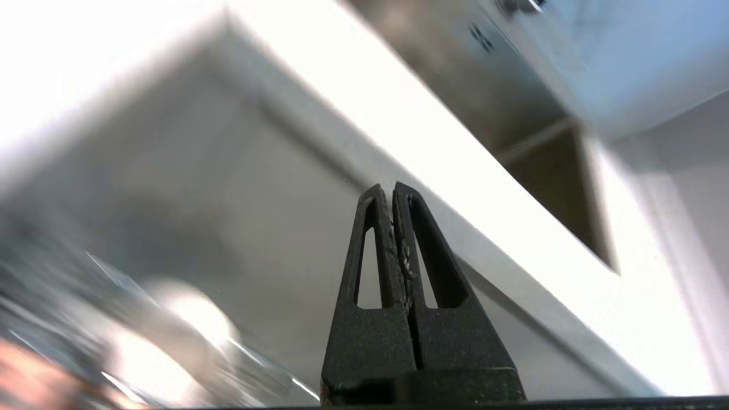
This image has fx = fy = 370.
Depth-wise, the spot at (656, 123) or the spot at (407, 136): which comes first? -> spot at (407, 136)
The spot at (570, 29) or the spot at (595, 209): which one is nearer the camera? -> spot at (595, 209)
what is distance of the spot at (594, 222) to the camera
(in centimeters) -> 49.7
